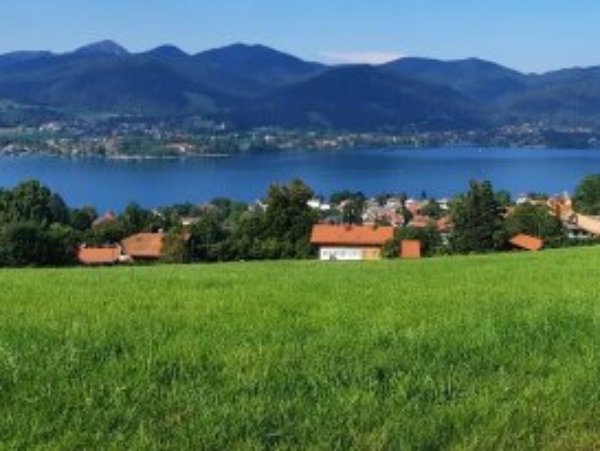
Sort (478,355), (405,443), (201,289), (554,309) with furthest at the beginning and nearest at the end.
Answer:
1. (201,289)
2. (554,309)
3. (478,355)
4. (405,443)

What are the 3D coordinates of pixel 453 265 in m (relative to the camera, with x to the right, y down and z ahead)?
(4.74, 1.23, 25.38)

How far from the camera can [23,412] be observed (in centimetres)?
663

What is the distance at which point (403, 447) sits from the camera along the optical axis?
237 inches

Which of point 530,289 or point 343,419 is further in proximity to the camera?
point 530,289

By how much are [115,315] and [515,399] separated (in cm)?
567

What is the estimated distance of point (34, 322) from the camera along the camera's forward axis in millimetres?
10193

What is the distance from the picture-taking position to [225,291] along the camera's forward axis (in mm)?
14939

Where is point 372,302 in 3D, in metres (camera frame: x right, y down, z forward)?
(1.16, 1.21, 13.21)

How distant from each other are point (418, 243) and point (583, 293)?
63.6 meters

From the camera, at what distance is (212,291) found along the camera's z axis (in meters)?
15.0

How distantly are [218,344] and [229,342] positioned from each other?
199 millimetres

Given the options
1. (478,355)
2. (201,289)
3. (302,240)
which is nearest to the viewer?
(478,355)

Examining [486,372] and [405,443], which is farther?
[486,372]

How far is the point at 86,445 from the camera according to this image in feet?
19.9

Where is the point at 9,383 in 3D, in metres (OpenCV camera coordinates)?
(-2.28, 1.26, 7.32)

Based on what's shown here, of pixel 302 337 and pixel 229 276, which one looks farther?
pixel 229 276

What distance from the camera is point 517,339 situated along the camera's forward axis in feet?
31.3

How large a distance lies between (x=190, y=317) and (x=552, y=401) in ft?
17.2

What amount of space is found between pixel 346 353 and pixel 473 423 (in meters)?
2.27

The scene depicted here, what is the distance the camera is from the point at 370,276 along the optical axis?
20.0 m

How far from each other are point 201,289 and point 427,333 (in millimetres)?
6633

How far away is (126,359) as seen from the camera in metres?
8.15
